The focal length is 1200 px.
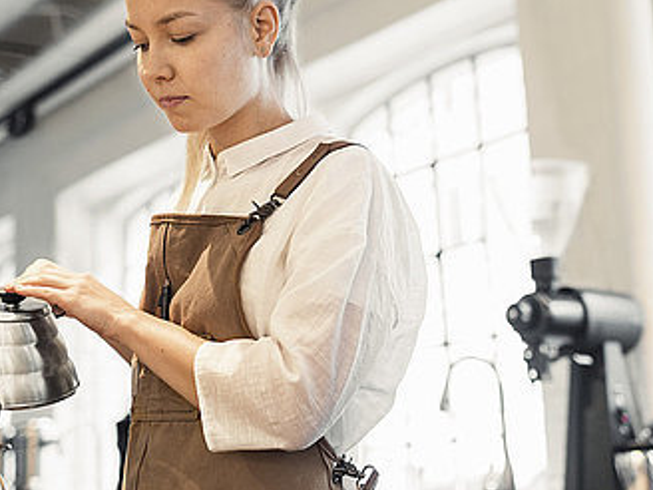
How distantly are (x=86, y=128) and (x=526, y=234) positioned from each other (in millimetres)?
3103

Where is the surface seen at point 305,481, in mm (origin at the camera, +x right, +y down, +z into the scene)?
(-22, 252, 1289)

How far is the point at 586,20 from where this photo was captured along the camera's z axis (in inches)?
162

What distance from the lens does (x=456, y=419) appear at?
4145 mm

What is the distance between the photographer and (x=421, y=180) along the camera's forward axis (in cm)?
528

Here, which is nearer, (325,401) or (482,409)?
(325,401)

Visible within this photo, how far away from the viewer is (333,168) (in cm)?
135

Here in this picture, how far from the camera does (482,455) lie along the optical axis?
3548 millimetres

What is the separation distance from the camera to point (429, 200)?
520 cm

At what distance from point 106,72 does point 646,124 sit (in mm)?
3680

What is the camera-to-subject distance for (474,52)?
4.94 meters

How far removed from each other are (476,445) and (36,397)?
2.60m

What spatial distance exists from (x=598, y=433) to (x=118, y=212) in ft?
13.8

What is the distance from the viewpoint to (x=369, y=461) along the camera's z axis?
502 cm

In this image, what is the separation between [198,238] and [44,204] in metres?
5.64

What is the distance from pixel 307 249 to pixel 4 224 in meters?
5.82

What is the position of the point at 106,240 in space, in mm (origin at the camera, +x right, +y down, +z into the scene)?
(-1259, -29, 6989)

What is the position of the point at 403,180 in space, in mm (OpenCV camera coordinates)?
(344, -290, 5377)

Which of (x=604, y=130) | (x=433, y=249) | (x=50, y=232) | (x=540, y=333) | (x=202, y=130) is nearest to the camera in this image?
(x=202, y=130)

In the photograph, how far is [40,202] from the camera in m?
6.87

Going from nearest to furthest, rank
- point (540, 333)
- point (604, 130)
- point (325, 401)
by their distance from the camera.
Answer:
point (325, 401) → point (540, 333) → point (604, 130)

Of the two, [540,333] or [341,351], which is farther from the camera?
[540,333]

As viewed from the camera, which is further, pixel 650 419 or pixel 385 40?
pixel 385 40
